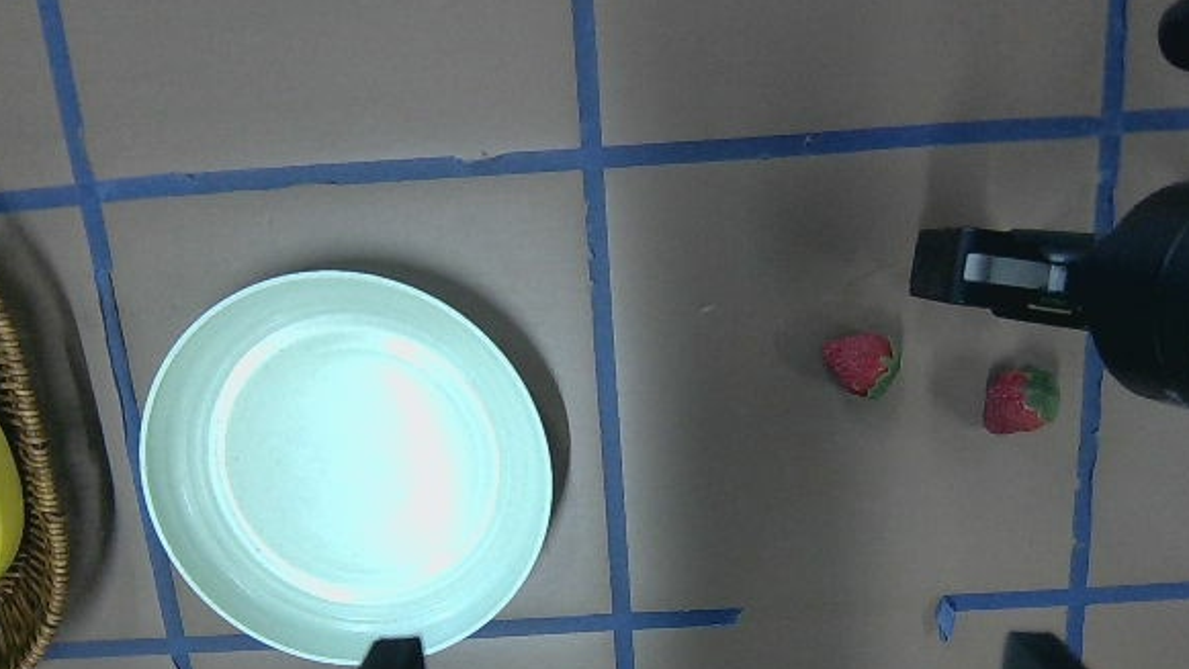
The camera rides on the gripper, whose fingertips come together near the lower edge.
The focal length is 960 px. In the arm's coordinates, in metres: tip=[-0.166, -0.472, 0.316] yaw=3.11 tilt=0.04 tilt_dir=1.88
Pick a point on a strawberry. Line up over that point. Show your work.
Strawberry: at (864, 361)
Going straight down, the gripper lands at: (673, 355)
Offset right in the image ≈ 0.088 m
Offset up in the image ≈ 0.000 m
Image right, in the arm's axes = (cos(yaw), sin(yaw)) = (cos(3.11), sin(3.11)) = (-1.000, 0.032)
Image up, in the arm's axes = (-sin(yaw), cos(yaw)) = (-0.032, -1.000)
Move = offset right × image right + offset up × image up = 0.088 × (-1.000, 0.032) + 0.000 × (-0.032, -1.000) = (-0.088, 0.003) m
Goal = tip + move = (-0.166, -0.472) + (-0.088, 0.003) = (-0.254, -0.469) m
Length of the move = √((-0.088)² + 0.003²) = 0.088 m
Already lined up (within 0.02 m)? 0.088 ≥ 0.02, so no
